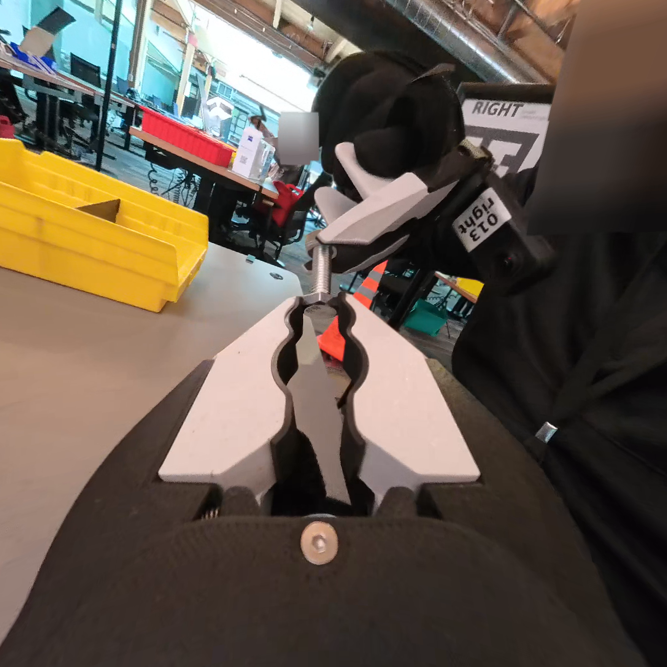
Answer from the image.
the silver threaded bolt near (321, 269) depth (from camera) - 141 mm
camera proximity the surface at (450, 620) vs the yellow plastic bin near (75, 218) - the surface at (450, 620)
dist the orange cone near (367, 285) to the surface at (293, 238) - 1172 mm
